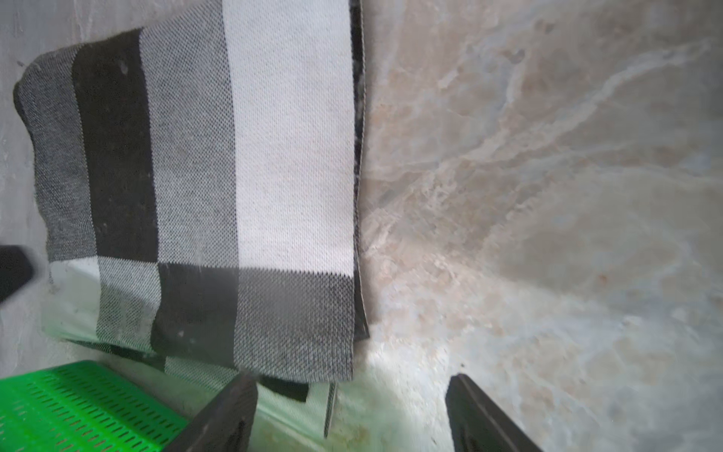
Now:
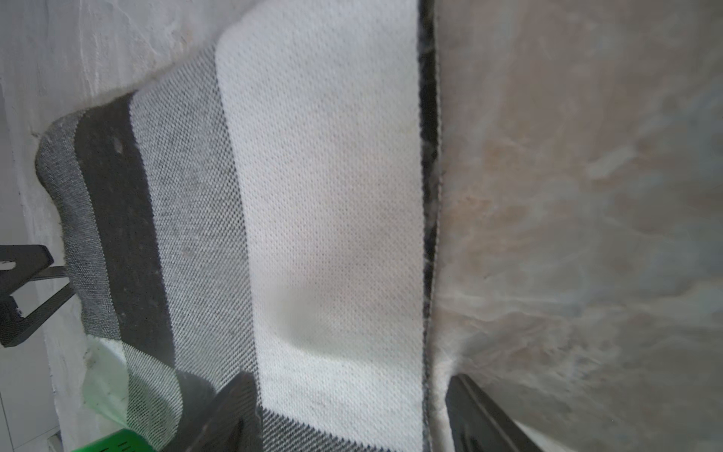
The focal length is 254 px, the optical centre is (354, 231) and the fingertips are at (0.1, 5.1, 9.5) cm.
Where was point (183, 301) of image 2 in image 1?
[172, 197]
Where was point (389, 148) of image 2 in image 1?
[334, 66]
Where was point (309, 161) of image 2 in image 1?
[284, 74]
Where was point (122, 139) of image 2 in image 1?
[128, 62]
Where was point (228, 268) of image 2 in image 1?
[217, 159]
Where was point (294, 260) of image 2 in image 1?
[270, 145]
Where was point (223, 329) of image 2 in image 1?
[209, 211]
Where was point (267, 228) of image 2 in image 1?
[251, 124]
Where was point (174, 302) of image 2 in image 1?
[162, 201]
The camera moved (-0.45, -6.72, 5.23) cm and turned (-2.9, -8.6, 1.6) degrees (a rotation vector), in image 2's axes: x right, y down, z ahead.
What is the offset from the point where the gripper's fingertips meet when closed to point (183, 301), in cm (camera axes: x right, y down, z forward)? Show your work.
Same point in image 1: (172, 197)
Lens distortion: small
Corrected for the turn = (172, 197) rotated by (2.9, 8.6, -1.6) degrees = (222, 192)
Shift in y = 192 - 301 = -109 px
Pixels from centre = 192 - 231 = -39 px
Depth = (focal length · move down - pixels from centre · move ahead) / shift = (254 · (-6.72) - (-39) · 5.23) / (-109) = (-1706.88 - (-203.97)) / (-109) = -1502.91 / (-109) = 13.8 cm
Right of the camera ≈ -9.3 cm
Down from the camera ≈ 3.5 cm
From the fingertips = (right, down, depth) - fingertips = (-9.3, 3.5, 13.8) - (0.1, 5.1, 9.5) = (-9.4, -1.6, 4.3) cm
Between the fingers? no
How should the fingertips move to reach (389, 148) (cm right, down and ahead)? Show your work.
Same point in image 1: (334, 66)
Lens distortion: small, but non-square pixels can throw off triangulation
Estimated depth ≈ 9.0 cm
Right of the camera ≈ 1.3 cm
Down from the camera ≈ -2.7 cm
From the fingertips = (right, down, depth) - fingertips = (1.3, -2.7, 9.0) - (0.1, 5.1, 9.5) = (1.2, -7.8, -0.5) cm
Between the fingers? no
